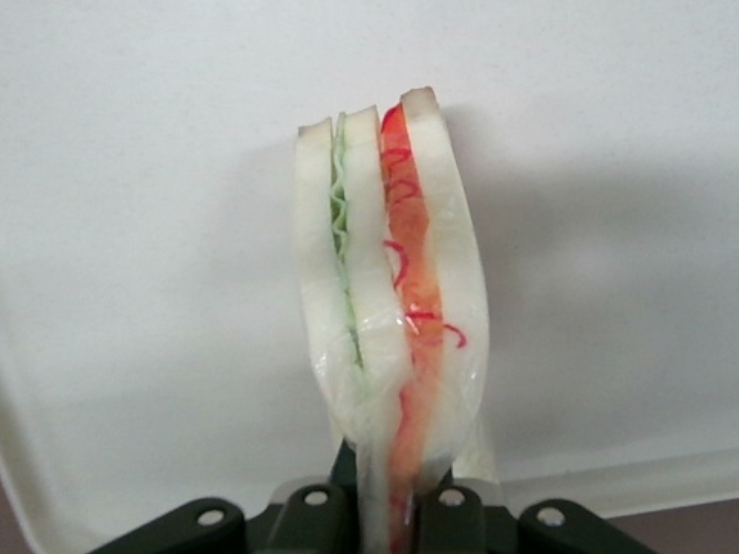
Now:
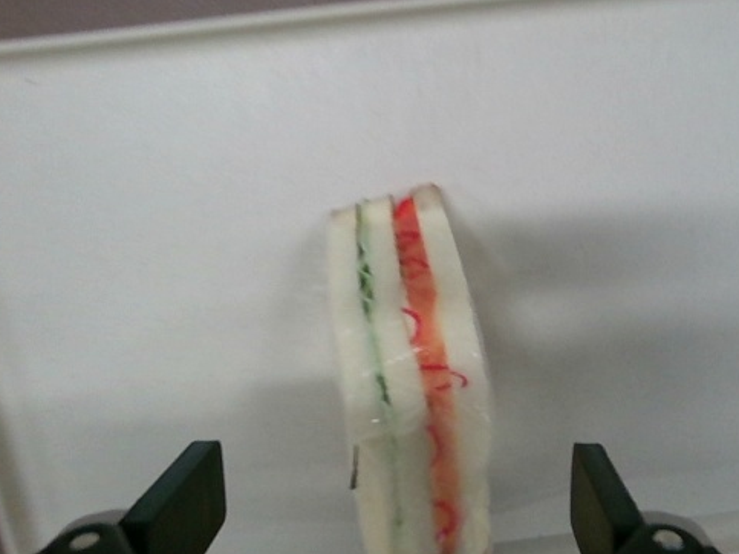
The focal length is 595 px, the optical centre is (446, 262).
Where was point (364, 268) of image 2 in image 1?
moved
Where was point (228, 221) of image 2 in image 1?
[218, 134]
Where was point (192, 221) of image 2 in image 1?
[177, 135]
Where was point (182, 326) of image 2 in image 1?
[175, 254]
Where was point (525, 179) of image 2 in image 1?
[548, 77]
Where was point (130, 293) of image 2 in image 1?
[116, 218]
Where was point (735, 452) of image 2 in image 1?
out of view
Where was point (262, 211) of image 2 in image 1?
[254, 122]
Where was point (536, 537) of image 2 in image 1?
[564, 472]
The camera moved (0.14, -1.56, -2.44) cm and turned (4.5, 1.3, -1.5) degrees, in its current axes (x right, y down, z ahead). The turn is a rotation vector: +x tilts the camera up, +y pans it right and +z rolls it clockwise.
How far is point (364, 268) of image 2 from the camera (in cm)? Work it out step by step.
Match in image 1: it moved, so can't triangulate
Depth ≈ 22.8 cm
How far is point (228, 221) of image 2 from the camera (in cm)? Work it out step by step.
Match in image 1: (218, 134)
Lens distortion: small
Corrected for the turn = (218, 134) rotated by (-4.5, -1.3, 1.5) degrees = (209, 175)
Shift in y = 175 - 221 = -46 px
Pixels from centre = 175 - 262 = -87 px
Depth = (focal length · move down - pixels from centre · move ahead) / shift = (595 · (-1.56) - (-87) · (-2.44)) / (-46) = (-928.2 - 212.28) / (-46) = -1140.48 / (-46) = 24.8 cm
